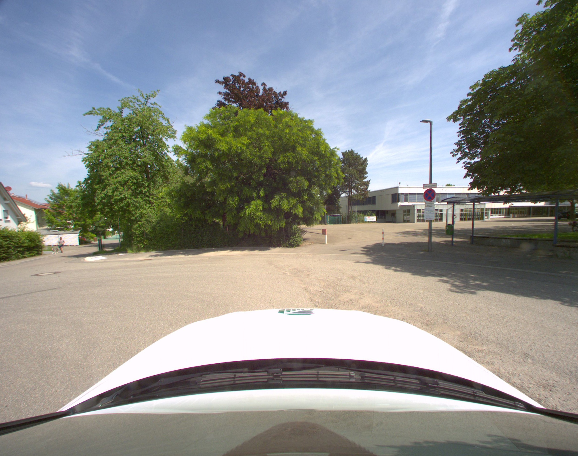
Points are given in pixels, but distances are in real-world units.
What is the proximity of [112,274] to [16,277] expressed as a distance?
145 inches

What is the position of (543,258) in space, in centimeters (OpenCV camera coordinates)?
(869, 109, 751)

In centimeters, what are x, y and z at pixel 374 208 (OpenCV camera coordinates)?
(2166, -482, 5723)

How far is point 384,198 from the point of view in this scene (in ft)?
175

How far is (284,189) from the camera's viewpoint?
15563 millimetres

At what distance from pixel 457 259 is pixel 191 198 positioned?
1504cm

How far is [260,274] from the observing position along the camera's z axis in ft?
23.5

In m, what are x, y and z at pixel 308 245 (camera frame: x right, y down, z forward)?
(1.02, 1.24, 14.44)

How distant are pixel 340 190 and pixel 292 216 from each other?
134ft

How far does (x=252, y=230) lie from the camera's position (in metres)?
14.1

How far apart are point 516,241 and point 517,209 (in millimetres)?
83479

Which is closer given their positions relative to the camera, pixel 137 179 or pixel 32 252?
pixel 137 179

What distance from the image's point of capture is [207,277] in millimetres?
7011

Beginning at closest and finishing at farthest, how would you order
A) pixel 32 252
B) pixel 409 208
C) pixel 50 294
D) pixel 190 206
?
1. pixel 50 294
2. pixel 190 206
3. pixel 32 252
4. pixel 409 208

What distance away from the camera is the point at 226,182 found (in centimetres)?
1179

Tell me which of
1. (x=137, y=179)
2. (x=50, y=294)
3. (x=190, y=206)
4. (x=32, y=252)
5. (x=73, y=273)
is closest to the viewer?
(x=50, y=294)

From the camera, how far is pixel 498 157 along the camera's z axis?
732cm

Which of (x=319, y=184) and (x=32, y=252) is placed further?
(x=32, y=252)

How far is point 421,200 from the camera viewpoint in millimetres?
49139

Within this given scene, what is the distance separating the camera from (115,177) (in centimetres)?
1481

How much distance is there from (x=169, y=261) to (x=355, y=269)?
9.04m

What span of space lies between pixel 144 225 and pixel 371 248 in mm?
14885

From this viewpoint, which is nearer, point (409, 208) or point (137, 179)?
point (137, 179)
